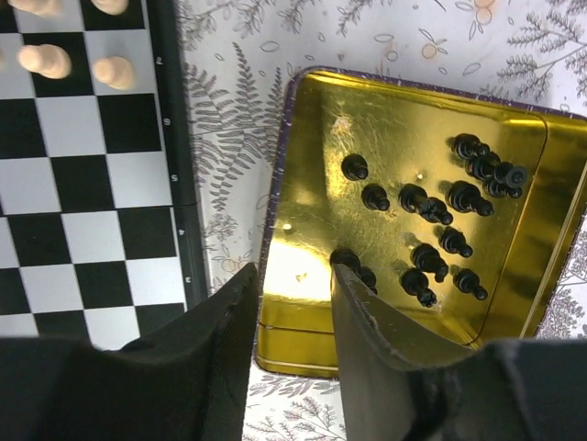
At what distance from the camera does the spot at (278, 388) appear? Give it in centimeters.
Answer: 29.9 centimeters.
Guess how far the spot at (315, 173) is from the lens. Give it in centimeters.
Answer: 24.9 centimeters.
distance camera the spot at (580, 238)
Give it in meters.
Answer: 0.280 meters.
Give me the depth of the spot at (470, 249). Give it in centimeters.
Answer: 24.7 centimeters.
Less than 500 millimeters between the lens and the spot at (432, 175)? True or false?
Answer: True.
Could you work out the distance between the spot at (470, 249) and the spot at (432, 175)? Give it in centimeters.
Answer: 5.3 centimeters.
